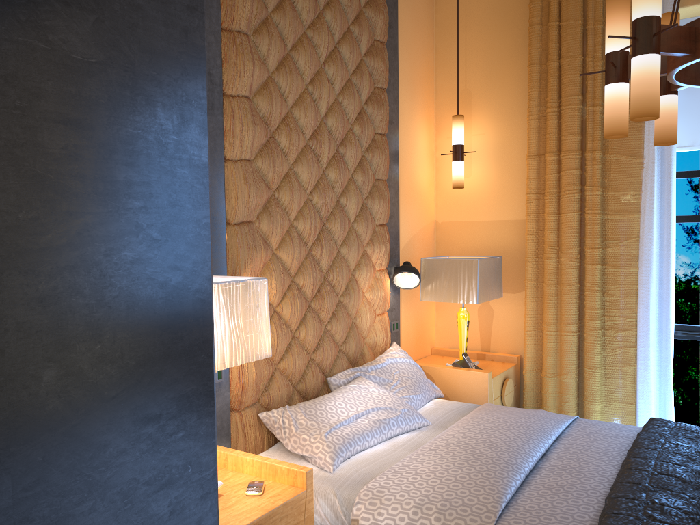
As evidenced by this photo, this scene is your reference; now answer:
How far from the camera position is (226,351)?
2059 mm

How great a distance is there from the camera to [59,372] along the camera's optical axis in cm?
85

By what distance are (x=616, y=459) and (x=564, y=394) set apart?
144 cm

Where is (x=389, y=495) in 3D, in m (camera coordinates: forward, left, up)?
(2.42, -0.16, -0.88)

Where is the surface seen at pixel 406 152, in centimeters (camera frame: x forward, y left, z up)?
(439, -41, 89)

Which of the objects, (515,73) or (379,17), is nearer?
(379,17)

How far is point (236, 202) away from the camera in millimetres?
2795

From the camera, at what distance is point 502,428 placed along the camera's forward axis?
9.88ft

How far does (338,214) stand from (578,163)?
1722 millimetres

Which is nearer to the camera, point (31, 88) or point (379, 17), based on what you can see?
point (31, 88)

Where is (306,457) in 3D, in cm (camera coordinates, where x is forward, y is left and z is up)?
(282, 20, -85)

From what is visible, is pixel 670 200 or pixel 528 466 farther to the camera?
pixel 670 200

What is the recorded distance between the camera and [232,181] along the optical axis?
2780 millimetres

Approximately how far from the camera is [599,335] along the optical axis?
402cm

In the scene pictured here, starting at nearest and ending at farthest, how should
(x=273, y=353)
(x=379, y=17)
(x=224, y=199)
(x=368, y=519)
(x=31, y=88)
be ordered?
(x=31, y=88) < (x=368, y=519) < (x=224, y=199) < (x=273, y=353) < (x=379, y=17)

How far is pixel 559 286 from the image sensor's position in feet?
13.6

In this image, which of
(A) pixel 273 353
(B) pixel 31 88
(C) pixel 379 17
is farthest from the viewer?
(C) pixel 379 17

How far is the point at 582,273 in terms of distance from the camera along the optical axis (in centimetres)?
412

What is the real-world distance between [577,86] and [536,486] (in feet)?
8.85

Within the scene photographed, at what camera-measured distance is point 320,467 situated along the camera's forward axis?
107 inches

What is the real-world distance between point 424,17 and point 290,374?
2988 mm

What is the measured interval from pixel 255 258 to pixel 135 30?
1.97m

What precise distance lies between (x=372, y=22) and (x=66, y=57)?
326 centimetres
